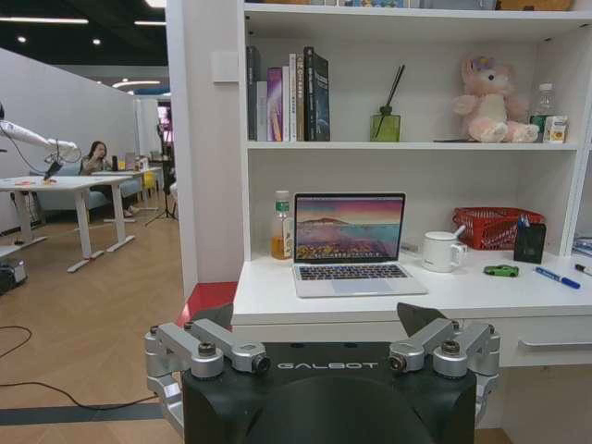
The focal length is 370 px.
Before I go further, how long is the small black pen holder at 529,245? (Unit: cm)
12 centimetres.
width of the white mug at 445,254? (Unit: cm)
11 centimetres.
